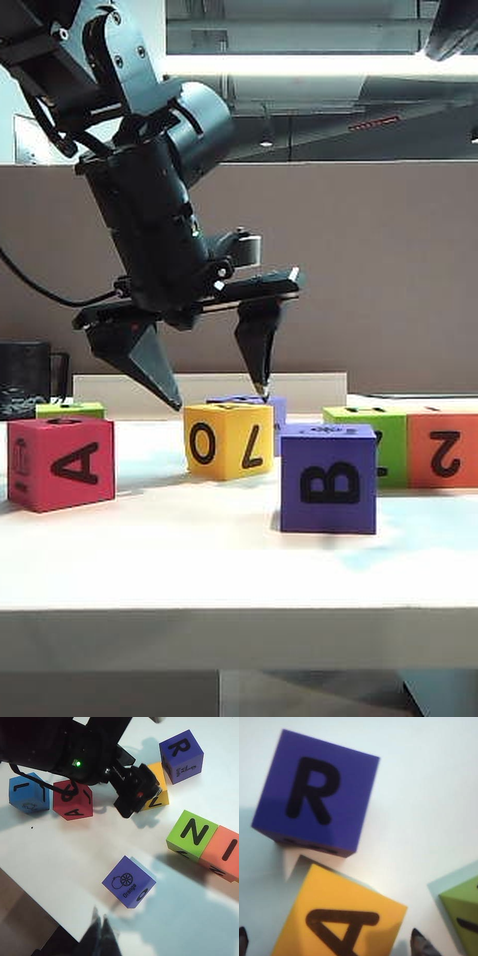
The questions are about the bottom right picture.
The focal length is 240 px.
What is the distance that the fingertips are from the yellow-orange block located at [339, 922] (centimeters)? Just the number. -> 0.9
